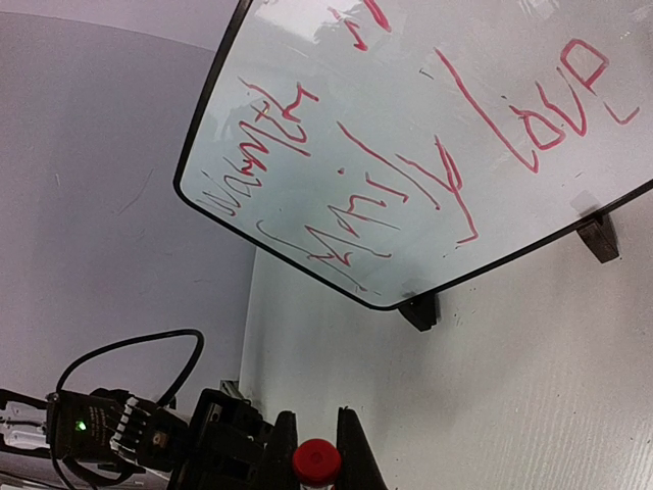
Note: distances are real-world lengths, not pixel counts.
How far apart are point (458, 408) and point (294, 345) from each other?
0.307m

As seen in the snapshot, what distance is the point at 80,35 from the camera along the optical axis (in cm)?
58.2

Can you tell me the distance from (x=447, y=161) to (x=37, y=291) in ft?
2.499

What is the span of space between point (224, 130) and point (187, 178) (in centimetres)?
6.5

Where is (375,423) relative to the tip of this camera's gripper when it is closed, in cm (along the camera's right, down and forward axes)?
(5.4, 12.6, 22.2)

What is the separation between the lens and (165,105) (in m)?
0.690

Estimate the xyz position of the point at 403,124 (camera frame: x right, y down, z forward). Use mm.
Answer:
(39, -57, 154)

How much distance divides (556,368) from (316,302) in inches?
13.02

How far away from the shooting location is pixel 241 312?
2.494ft

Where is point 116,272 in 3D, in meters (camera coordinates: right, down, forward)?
(-0.418, 0.056, 0.638)

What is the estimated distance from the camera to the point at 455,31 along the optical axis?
11.1 cm

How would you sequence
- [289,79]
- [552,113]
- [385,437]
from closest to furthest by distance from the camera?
1. [552,113]
2. [289,79]
3. [385,437]

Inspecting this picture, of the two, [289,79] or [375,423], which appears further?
[375,423]

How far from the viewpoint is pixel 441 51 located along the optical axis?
120mm

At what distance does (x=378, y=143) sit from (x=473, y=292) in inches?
5.76

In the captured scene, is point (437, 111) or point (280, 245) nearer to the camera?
point (437, 111)

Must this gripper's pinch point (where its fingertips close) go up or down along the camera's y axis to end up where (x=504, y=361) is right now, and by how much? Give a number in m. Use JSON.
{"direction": "down", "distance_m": 0.030}

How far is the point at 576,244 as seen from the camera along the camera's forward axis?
178mm

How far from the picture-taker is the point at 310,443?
74 mm

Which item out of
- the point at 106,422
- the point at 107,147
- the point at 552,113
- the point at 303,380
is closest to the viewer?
the point at 552,113

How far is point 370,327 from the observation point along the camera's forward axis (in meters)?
0.353

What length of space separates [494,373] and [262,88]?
0.233 metres

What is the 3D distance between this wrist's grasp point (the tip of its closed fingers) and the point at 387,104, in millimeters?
130

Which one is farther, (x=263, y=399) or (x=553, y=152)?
(x=263, y=399)

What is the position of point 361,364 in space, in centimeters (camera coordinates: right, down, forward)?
(4.4, 12.7, 35.5)

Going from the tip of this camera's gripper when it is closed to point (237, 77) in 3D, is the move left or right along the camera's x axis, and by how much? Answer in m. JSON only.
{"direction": "left", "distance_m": 0.043}

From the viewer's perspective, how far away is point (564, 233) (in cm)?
17.1
